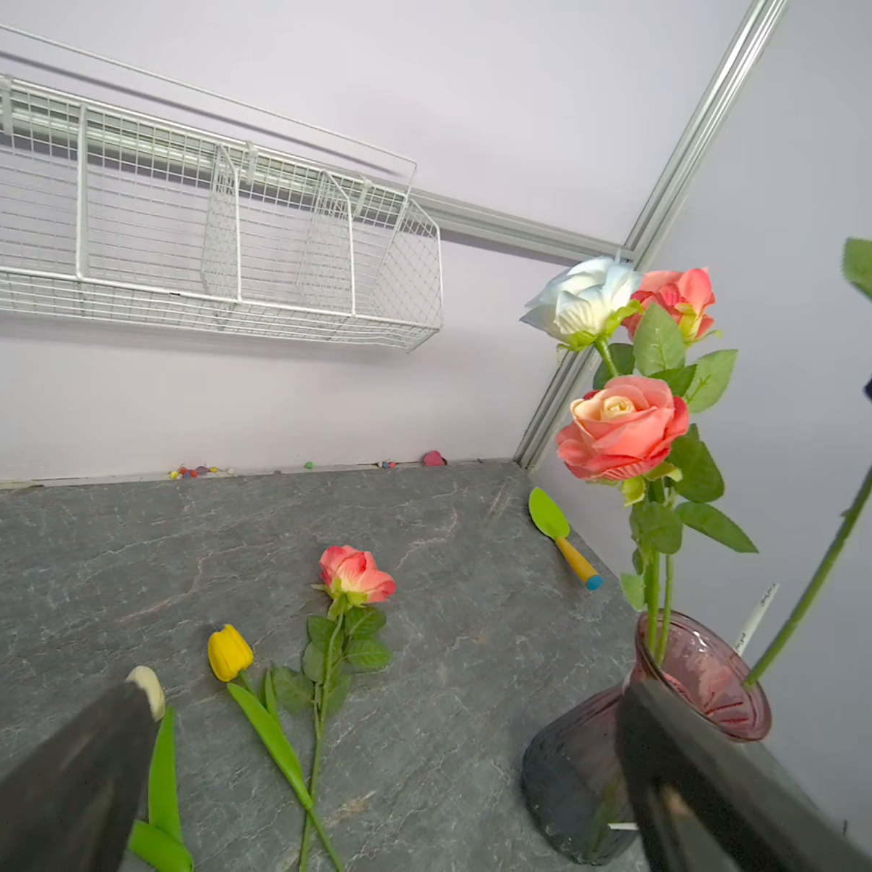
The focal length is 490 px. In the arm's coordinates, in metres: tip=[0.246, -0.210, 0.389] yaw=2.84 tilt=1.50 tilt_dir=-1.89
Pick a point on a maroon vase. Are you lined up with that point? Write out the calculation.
Maroon vase: at (570, 770)
Spot straight below the gripper: below the image
Error right in the image: about 0.270 m
Error up in the image: about 0.167 m
Image right, in the arm's axes = (cos(yaw), sin(yaw)) = (cos(2.84), sin(2.84)) = (-0.955, 0.297)
Image up, in the arm's axes = (-sin(yaw), cos(yaw)) = (-0.297, -0.955)
Move = error right * image right + error up * image up = 0.270 * (-0.955, 0.297) + 0.167 * (-0.297, -0.955) = (-0.307, -0.079) m
Goal = tip + move = (0.246, -0.210) + (-0.307, -0.079) = (-0.061, -0.289) m
Distance to move = sqrt((-0.307)^2 + (-0.079)^2) = 0.317 m
Lined up (within 0.02 m)? 0.317 >= 0.02, so no
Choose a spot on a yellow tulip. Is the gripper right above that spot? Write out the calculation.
Yellow tulip: at (232, 655)
Spot straight below the gripper: below the image
Error right in the image: about -0.035 m
Error up in the image: about 0.234 m
Image right, in the arm's axes = (cos(yaw), sin(yaw)) = (cos(2.84), sin(2.84)) = (-0.955, 0.297)
Image up, in the arm's axes = (-sin(yaw), cos(yaw)) = (-0.297, -0.955)
Move = error right * image right + error up * image up = -0.035 * (-0.955, 0.297) + 0.234 * (-0.297, -0.955) = (-0.036, -0.234) m
Goal = tip + move = (0.246, -0.210) + (-0.036, -0.234) = (0.210, -0.444) m
Distance to move = sqrt((-0.036)^2 + (-0.234)^2) = 0.237 m
Lined up (within 0.02 m)? 0.237 >= 0.02, so no
